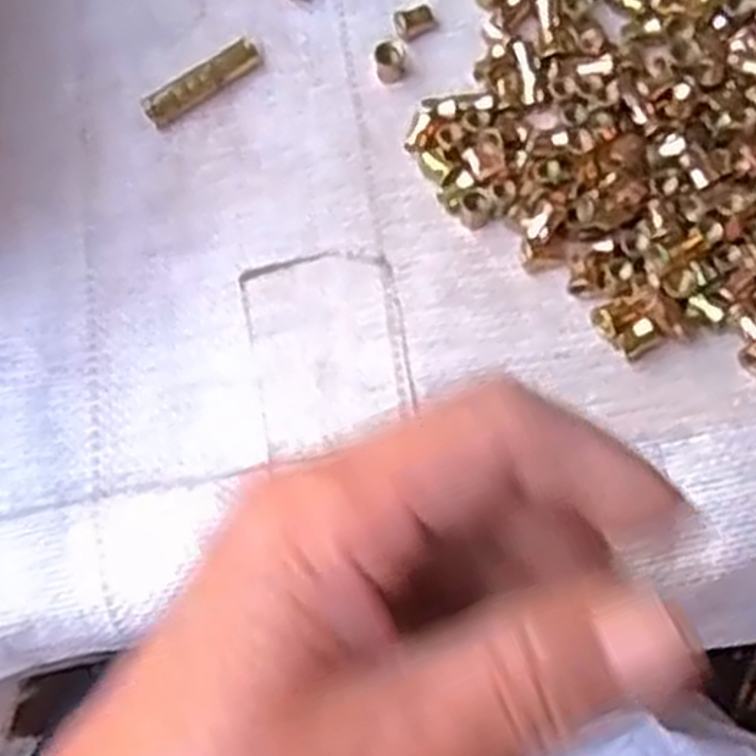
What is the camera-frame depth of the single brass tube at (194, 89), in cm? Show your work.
Opposite edges: (147, 118), (258, 47)
Real span across the line of sight ≈ 4.1 cm
Span in pixels = √((258 − 147)² + (118 − 47)²) = 132 px
Focal length ≈ 1140 px
Distance = focal length × real span ÷ span in pixels = 1140 × 4.1 ÷ 132 = 35.4 cm
